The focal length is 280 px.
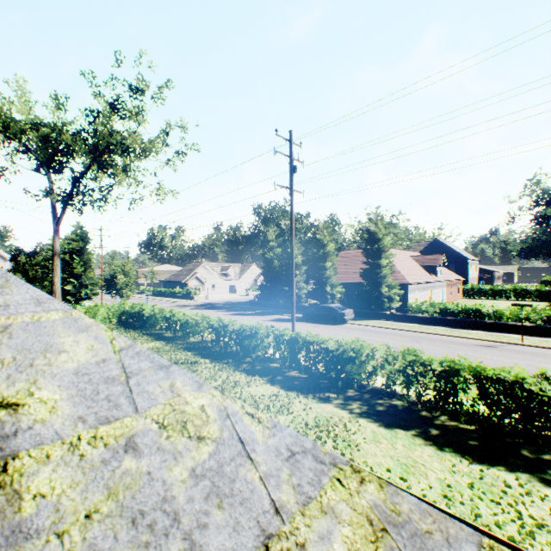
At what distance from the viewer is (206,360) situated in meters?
14.6

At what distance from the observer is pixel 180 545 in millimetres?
496

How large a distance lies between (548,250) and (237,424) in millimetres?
94785

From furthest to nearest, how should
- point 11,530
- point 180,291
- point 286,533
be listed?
point 180,291 > point 286,533 > point 11,530

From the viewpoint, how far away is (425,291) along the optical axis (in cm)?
3259

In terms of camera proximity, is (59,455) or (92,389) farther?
(92,389)

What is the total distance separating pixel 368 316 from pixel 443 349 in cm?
1120

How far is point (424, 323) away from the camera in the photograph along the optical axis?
77.5 feet

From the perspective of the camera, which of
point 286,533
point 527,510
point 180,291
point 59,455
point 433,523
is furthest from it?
point 180,291

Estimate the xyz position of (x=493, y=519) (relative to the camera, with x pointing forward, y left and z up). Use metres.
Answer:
(4.86, -3.85, -4.31)

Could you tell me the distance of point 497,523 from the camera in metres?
4.80

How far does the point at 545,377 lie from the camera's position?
7.28 metres

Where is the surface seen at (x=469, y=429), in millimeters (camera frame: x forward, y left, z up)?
(7816, -5508, -4360)

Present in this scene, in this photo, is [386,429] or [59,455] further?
[386,429]

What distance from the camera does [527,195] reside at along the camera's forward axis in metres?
68.1

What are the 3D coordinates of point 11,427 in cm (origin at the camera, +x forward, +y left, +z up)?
(52, 50, -29)

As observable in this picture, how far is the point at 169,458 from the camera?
597mm

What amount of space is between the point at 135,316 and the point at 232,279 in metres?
42.9

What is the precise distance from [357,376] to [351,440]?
9.54 ft

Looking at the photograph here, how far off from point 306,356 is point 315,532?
11555 mm

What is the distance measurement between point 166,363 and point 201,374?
41.4ft

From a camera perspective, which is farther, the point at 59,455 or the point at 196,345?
the point at 196,345

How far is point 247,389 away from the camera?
1074 cm
